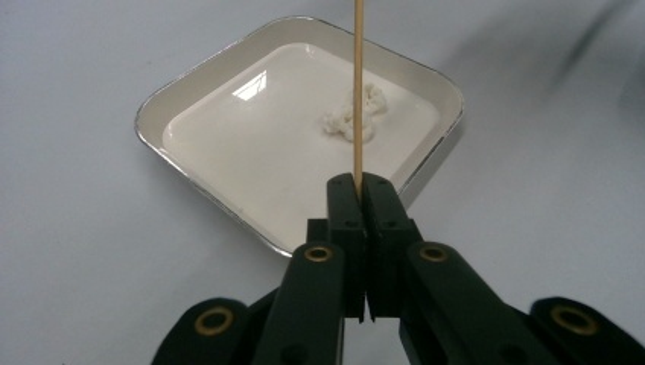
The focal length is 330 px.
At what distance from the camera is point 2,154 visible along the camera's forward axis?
192mm

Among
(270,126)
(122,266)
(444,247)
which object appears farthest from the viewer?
(270,126)

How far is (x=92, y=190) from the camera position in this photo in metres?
0.178

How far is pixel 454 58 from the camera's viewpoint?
0.809 ft

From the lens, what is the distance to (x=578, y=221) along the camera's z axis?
0.555 feet

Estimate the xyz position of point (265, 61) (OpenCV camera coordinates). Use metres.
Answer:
(-0.042, -0.088, 0.239)

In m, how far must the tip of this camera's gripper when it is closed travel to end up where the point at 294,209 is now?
0.062

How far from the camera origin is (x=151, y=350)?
13.4 cm

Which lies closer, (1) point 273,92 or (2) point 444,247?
(2) point 444,247

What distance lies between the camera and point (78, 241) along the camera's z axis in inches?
6.36

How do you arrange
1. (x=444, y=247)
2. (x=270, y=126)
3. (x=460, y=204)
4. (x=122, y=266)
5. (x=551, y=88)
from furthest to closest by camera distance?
(x=551, y=88), (x=270, y=126), (x=460, y=204), (x=122, y=266), (x=444, y=247)

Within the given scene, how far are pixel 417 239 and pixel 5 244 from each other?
0.197 metres

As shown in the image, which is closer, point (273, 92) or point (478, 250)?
point (478, 250)

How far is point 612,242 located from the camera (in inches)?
6.39

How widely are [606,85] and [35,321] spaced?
1.169 feet

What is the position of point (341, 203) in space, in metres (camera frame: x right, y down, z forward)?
(0.005, 0.005, 0.090)

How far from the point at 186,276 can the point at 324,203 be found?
2.94 inches

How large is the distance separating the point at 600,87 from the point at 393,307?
252mm

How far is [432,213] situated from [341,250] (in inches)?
4.43

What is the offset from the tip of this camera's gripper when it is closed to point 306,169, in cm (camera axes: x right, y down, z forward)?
(-1.9, -1.5, 7.1)

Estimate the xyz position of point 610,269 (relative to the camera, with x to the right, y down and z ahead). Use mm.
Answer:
(136, 41, 155)

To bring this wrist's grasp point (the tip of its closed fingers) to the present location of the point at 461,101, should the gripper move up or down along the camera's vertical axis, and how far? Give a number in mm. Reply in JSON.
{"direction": "up", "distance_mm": 55}

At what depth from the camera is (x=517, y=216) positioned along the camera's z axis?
171 mm

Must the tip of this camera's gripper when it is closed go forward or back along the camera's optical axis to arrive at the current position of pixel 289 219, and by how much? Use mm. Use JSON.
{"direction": "forward", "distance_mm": 54}

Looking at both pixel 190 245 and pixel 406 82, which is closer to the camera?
pixel 190 245

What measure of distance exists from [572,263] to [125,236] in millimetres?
218

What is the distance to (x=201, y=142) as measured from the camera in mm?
196
